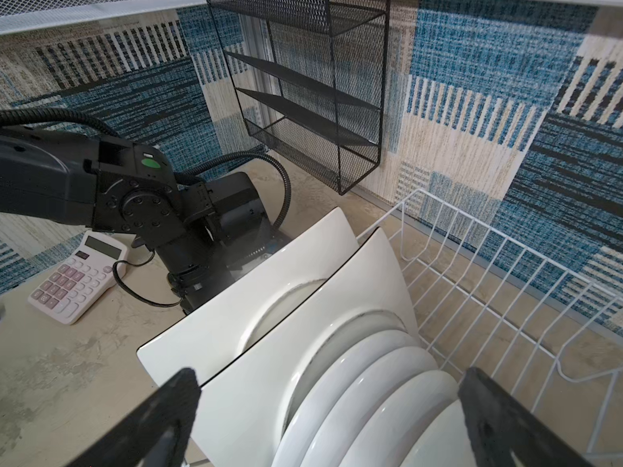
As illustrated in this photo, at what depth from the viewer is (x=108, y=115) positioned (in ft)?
1.91

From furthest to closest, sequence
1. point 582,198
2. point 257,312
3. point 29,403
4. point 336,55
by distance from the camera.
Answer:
point 336,55 → point 29,403 → point 582,198 → point 257,312

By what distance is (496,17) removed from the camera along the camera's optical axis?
1.087 feet

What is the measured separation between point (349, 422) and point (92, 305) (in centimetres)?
50.9

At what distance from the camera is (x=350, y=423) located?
0.643 feet

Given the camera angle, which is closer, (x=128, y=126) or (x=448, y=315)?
(x=448, y=315)

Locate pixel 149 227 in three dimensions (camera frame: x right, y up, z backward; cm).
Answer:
(-14.4, 0.5, -25.6)

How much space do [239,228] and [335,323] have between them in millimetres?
156

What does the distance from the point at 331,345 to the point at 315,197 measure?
0.46 metres

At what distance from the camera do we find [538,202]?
399 mm

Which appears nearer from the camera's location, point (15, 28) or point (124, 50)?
point (15, 28)

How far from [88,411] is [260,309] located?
0.34 metres

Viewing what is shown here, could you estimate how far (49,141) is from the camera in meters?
0.22

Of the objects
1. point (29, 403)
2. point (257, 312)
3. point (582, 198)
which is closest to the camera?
point (257, 312)

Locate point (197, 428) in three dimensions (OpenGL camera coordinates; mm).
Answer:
(-73, -119, -184)

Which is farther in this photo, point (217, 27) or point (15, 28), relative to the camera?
point (217, 27)

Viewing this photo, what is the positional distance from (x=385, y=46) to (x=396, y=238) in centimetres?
31.4

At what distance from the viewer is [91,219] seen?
230mm

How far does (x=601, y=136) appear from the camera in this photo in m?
0.31

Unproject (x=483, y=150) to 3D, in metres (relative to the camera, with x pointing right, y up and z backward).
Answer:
(0.281, 0.127, -0.424)

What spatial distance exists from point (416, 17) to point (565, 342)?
1.633ft

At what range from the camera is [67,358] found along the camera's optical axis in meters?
0.44

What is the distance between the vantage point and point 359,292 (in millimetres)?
236
